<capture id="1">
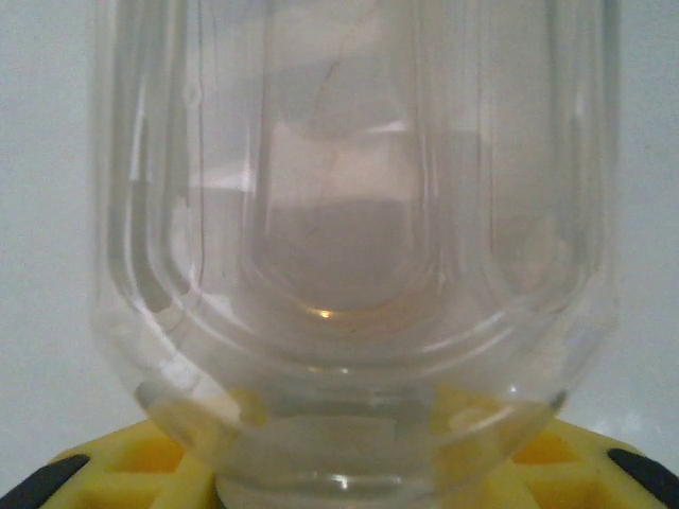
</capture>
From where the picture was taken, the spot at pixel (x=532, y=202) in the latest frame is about 99mm away.
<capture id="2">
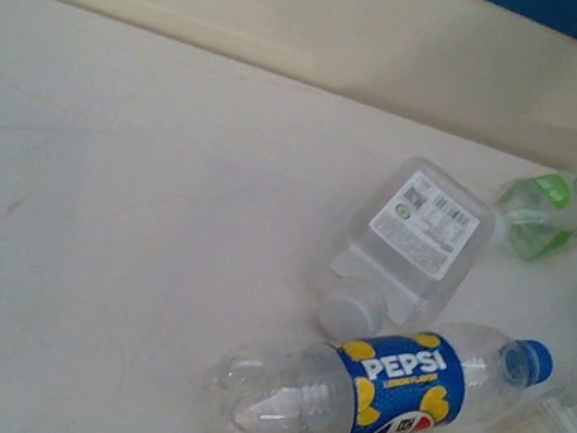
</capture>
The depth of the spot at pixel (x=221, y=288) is 376mm.
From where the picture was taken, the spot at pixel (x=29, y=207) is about 360mm away.
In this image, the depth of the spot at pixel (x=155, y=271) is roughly 365mm.
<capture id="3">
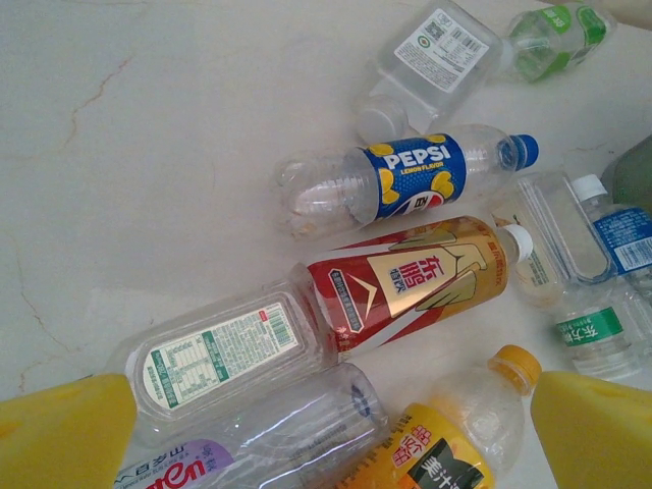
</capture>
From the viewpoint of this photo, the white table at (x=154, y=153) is 303mm away.
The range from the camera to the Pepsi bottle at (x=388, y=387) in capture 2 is 306mm.
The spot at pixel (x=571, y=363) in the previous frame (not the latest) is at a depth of 461mm.
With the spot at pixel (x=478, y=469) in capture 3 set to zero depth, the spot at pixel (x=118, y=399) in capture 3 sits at -126mm.
